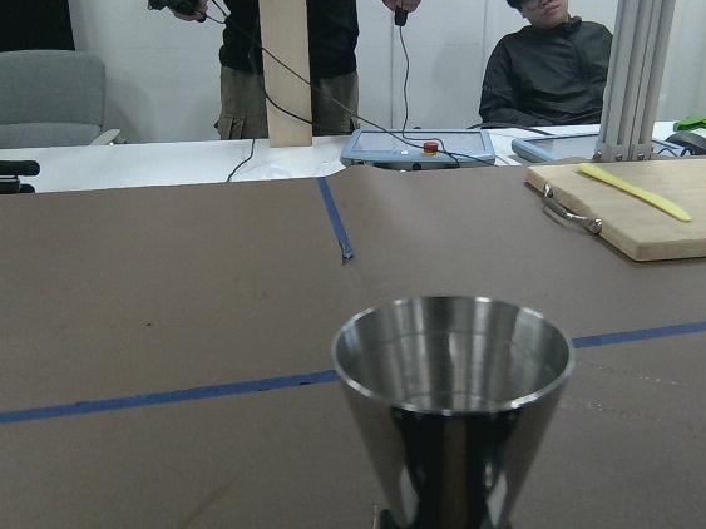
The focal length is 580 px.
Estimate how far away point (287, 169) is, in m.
1.11
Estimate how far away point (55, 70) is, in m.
2.01
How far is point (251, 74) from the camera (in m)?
1.58
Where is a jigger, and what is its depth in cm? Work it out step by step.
Location: (464, 459)
Endpoints: (353, 412), (552, 412)
Size in pixels = 552 - 353 = 199 px
Real size ≈ 6.5 cm
Distance = focal length · real size / size in pixels = 580 · 6.5 / 199 = 18.9 cm
